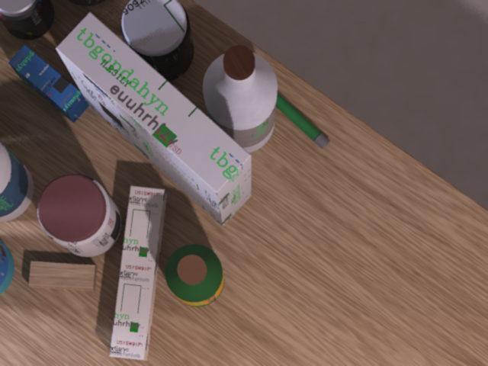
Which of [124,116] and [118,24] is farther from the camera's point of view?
[118,24]

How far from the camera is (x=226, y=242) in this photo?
1.568 metres

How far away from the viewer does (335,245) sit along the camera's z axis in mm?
1566

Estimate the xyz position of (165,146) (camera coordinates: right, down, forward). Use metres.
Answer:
(-0.073, -0.035, 1.294)

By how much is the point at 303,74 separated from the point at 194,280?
937 millimetres

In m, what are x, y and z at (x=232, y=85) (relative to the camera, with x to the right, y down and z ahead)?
(-0.011, -0.094, 1.333)

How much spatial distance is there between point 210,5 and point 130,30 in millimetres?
864

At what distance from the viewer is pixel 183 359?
5.083 ft

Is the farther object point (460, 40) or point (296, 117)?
point (460, 40)

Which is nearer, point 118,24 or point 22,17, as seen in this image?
point 22,17

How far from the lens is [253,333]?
1553mm

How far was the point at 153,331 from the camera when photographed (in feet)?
5.098

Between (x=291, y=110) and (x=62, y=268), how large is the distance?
31.4 centimetres

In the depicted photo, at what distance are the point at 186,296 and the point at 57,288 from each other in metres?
0.179

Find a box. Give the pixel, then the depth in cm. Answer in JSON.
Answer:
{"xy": [138, 273], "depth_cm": 151.6}

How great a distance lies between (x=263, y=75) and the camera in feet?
4.499

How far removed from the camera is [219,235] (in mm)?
1569

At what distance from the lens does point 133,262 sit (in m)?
1.518
